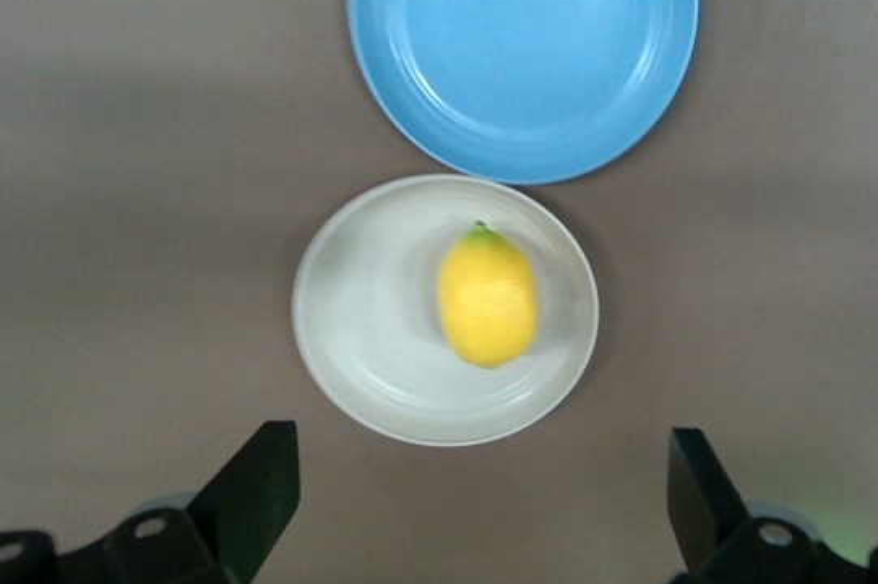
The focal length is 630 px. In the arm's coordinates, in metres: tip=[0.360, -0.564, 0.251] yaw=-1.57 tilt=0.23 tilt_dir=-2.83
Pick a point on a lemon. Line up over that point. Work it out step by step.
Lemon: at (484, 281)
Spot straight below the gripper: (479, 203)
Gap right in the image ≈ 0.001 m
Gap up in the image ≈ -0.035 m
Image right, in the arm's axes = (cos(yaw), sin(yaw)) = (cos(-1.57), sin(-1.57)) = (0.001, -1.000)
Image up, in the arm's axes = (-sin(yaw), cos(yaw)) = (1.000, 0.001)
Move = gap right × image right + gap up × image up = 0.001 × (0.001, -1.000) + (-0.035) × (1.000, 0.001) = (-0.035, -0.001) m
New position = tip + move = (0.360, -0.564) + (-0.035, -0.001) = (0.325, -0.565) m
Distance to move = √((-0.035)² + (-0.001)²) = 0.035 m
Lined up before moving (within 0.02 m)? 0.035 ≥ 0.02, so no
